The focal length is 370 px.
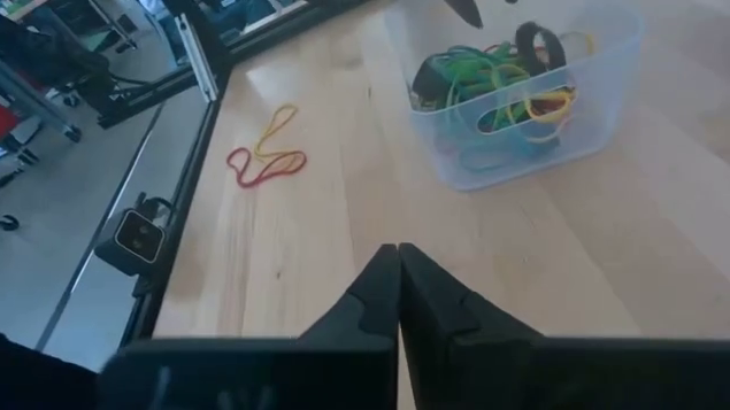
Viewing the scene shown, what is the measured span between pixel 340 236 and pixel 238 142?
0.25 metres

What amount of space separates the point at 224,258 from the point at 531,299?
25.1 cm

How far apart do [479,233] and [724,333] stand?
0.12 m

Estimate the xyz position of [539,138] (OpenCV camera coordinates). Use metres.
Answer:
(0.114, -0.043, 0.242)

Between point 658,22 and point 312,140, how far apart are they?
331 millimetres

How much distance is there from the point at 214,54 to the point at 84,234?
7.953 ft

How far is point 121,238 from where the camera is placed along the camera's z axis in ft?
1.08

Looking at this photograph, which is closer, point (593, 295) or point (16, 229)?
point (593, 295)

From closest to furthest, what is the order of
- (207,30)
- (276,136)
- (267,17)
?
(276,136) < (207,30) < (267,17)

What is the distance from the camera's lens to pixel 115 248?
1.063 ft

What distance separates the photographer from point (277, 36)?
653 millimetres

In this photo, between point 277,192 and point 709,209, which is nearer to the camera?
point 709,209

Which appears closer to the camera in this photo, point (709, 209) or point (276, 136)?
point (709, 209)

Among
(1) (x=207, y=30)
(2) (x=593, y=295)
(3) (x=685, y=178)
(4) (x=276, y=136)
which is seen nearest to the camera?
(2) (x=593, y=295)

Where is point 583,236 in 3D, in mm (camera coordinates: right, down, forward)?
(128, 18, 219)

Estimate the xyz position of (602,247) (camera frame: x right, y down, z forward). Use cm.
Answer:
(13.4, 2.4, 21.0)

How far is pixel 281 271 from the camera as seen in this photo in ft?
0.96

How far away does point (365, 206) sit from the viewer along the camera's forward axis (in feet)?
1.01

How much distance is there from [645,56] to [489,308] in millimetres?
332

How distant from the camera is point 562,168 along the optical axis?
0.840ft

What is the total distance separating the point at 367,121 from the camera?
1.275ft

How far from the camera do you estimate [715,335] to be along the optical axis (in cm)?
16.6

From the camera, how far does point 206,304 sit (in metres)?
0.30
